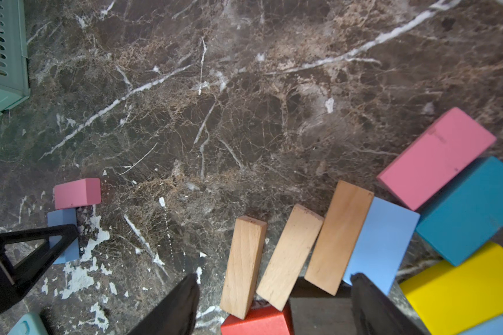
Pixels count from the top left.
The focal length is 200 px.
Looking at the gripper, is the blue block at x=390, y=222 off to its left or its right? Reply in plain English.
Confirmed: right.
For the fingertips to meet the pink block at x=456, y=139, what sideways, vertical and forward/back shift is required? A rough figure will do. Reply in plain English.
That's 11 cm to the right, 5 cm up and 6 cm forward.
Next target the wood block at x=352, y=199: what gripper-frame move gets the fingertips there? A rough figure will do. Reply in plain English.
That's 5 cm to the right, 1 cm up and 6 cm forward.
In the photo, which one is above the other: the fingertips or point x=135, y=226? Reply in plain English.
In the photo, point x=135, y=226 is above the fingertips.
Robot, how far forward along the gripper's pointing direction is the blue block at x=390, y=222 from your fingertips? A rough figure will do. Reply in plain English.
Approx. 4 cm.
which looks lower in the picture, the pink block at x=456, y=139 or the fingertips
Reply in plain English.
The fingertips are lower in the picture.
